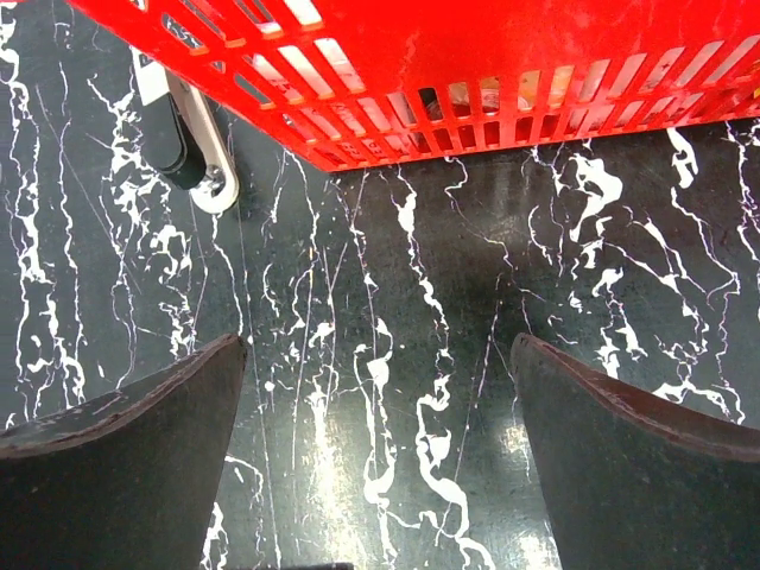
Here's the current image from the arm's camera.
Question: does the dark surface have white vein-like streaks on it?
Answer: yes, it has white marble-like veins running across it.

Question: What forward advance puts the fingertips level with the red basket at (475, 59)?
Answer: around 11.7 cm

Question: Estimate the left/right move needed to align the gripper with the red basket at (475, 59).
Answer: 4.0 cm to the right

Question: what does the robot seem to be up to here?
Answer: it looks like the open gripper is hovering over a table, maybe about to pick up something or work with the nearby items.

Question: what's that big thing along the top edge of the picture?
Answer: a red plastic basket

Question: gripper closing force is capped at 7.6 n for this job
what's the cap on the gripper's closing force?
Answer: 7.6 n

